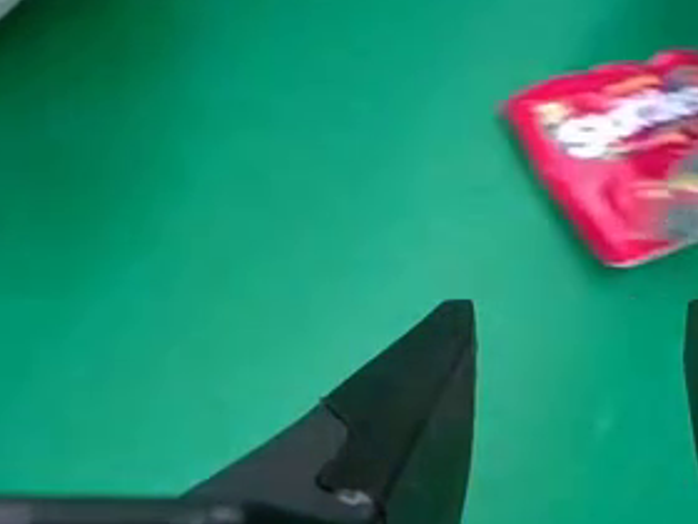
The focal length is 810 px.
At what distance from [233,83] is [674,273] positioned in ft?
0.518

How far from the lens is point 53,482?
218mm

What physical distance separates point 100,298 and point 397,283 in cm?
8.3

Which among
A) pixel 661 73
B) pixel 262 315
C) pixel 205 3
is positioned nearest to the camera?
pixel 262 315

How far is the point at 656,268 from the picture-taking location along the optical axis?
9.32 inches

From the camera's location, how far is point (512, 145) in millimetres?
262

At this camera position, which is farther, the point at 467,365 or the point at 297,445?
the point at 467,365

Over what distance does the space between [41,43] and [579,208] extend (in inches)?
7.52

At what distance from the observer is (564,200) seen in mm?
244

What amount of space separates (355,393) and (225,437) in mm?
149

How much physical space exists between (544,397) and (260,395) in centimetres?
7.7

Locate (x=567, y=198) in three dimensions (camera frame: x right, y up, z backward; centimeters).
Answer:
(6.8, 2.0, -24.3)

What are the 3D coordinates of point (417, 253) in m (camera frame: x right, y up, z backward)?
(0.021, 0.003, -0.244)

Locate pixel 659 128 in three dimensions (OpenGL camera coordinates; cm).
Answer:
(10.4, 4.4, -25.5)

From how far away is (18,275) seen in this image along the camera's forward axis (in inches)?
9.71

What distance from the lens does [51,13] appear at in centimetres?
29.7

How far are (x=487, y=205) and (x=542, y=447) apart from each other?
7.7 centimetres

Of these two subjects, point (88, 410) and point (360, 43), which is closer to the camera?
point (88, 410)

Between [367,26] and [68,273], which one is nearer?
[68,273]

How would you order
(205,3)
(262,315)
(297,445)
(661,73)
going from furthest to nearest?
(205,3)
(661,73)
(262,315)
(297,445)

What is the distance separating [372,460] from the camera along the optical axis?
66 millimetres

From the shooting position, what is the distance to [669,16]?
0.288 m

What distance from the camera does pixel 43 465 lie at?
0.220 m
